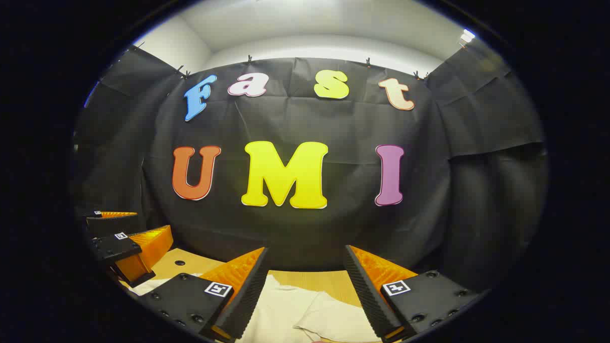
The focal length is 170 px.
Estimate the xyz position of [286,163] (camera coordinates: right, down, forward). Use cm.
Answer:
(-7.9, -3.9, 67.2)

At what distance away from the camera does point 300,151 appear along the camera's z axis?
68.2 cm

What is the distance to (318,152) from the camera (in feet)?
2.242

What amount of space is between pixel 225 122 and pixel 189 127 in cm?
24.6

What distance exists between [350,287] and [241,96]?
113.3 cm

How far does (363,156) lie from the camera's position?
0.690 meters

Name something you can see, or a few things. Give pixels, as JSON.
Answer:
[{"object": "pale ceiling", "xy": [307, 16]}]

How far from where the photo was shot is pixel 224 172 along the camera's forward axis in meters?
0.653

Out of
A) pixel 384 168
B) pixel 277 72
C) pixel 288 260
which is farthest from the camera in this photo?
pixel 277 72

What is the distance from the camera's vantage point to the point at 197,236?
587 mm

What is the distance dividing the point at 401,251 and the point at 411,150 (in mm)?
597

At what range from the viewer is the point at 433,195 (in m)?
0.653

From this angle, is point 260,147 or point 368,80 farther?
point 368,80

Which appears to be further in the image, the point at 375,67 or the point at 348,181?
the point at 375,67

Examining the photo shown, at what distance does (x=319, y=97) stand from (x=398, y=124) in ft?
1.495

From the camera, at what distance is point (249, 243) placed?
1.991 feet

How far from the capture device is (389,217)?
648mm

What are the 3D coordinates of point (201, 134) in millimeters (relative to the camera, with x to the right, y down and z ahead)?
(-532, -222, 685)
